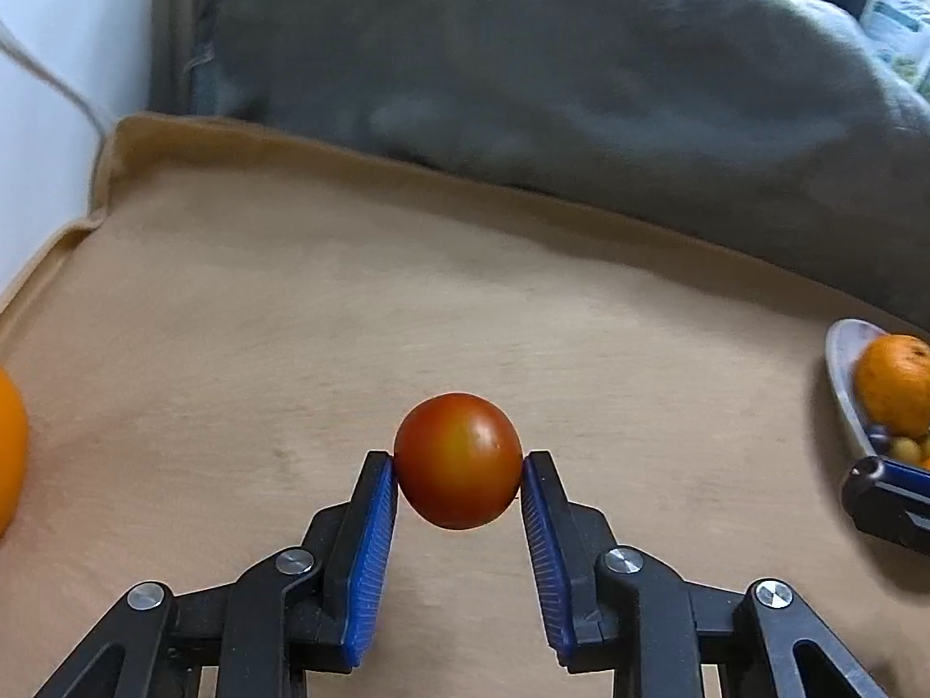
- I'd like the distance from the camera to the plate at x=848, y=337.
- Roughly 0.266 m
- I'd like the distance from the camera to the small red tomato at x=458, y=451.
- Roughly 0.109 m
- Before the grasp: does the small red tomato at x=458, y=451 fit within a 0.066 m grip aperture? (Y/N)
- Y
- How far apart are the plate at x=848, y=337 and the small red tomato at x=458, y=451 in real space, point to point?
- Roughly 0.307 m
